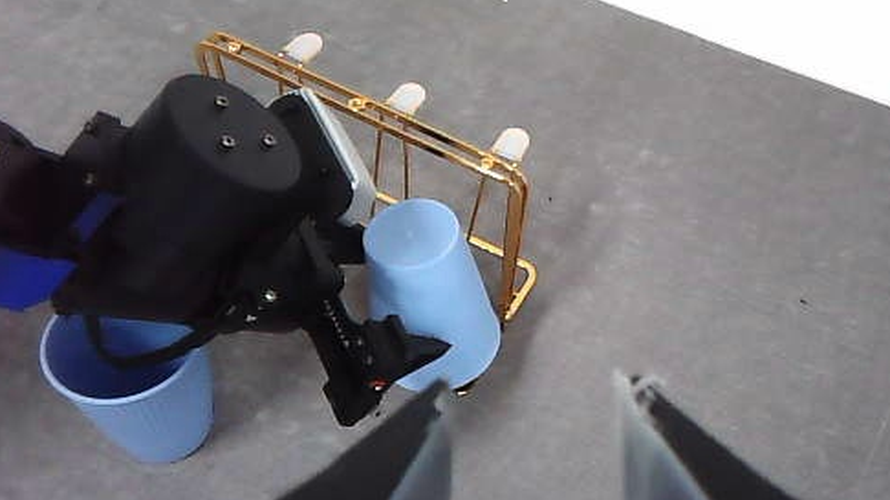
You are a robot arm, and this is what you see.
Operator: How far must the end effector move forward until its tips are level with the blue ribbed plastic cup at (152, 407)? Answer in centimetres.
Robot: 28.1 centimetres.
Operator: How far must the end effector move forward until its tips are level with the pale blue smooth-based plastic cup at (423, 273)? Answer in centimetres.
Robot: 31.8 centimetres.
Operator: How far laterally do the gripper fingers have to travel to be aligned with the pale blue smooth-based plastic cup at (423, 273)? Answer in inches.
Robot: Left by 2.8 inches.
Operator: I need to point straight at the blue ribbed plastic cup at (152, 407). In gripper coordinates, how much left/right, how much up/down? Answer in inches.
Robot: Left by 8.5 inches, down by 6.9 inches.
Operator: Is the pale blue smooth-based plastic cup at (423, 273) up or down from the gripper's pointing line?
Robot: Down.
